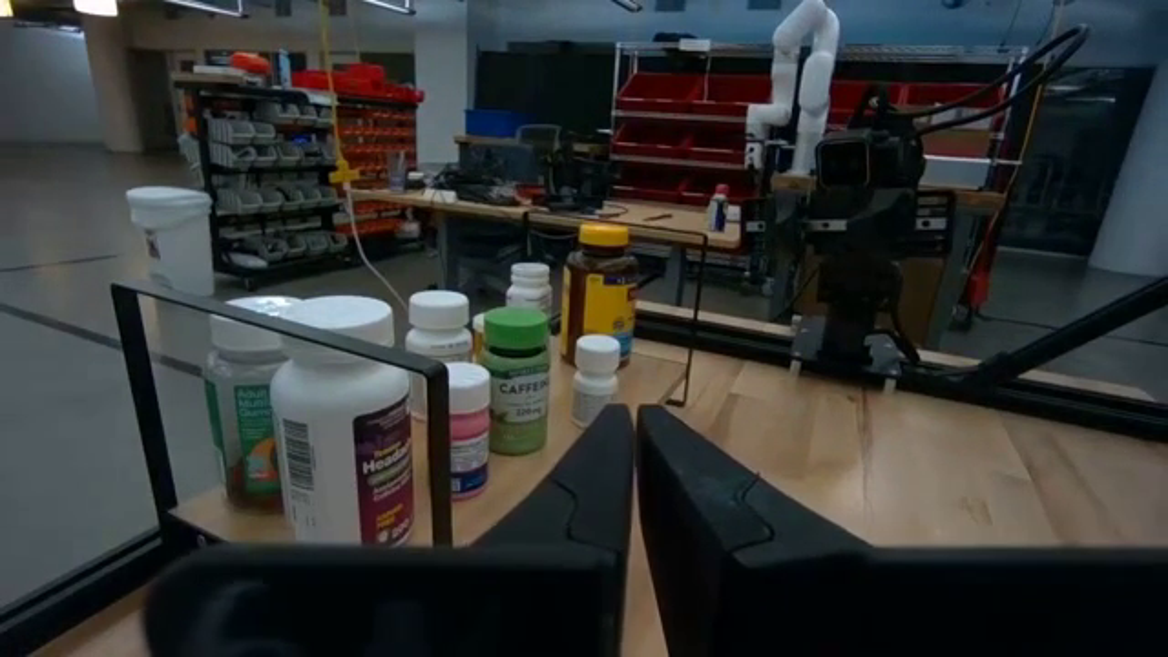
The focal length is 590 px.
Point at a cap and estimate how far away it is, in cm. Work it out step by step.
Location: (517, 325)
Edges: (486, 328), (546, 328)
Size in pixels = 546 - 486 = 60 px
True size ≈ 4.1 cm
Distance from the camera = focal length * true size / size in pixels = 590 * 4.1 / 60 = 40.3 cm
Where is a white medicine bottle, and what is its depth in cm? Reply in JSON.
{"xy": [338, 393], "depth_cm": 27.4}
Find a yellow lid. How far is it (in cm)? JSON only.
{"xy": [597, 234], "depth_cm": 56.2}
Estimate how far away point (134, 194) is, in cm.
342.7
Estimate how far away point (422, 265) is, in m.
4.44
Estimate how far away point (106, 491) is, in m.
1.64
